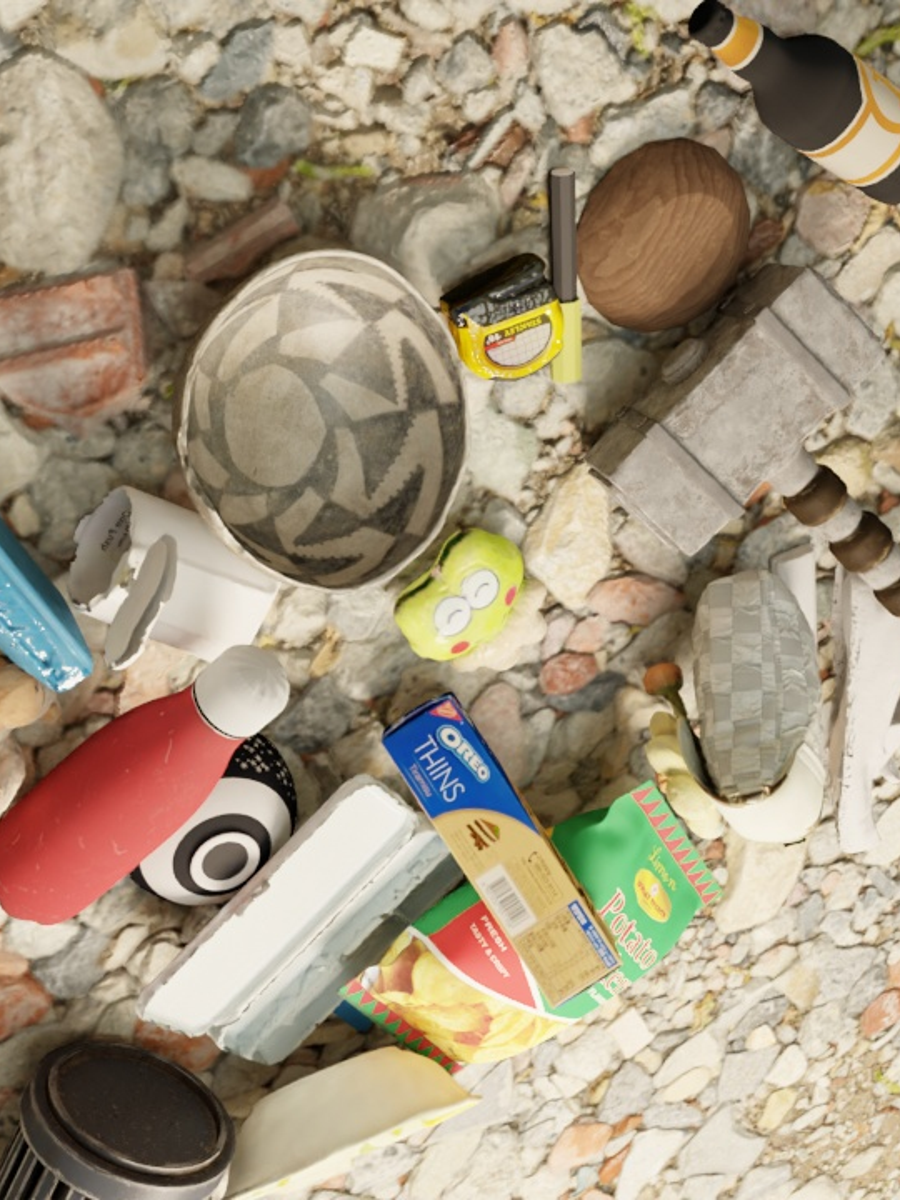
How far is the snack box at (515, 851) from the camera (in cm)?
98.3
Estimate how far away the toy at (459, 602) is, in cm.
96.4
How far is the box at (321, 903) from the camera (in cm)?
100.0
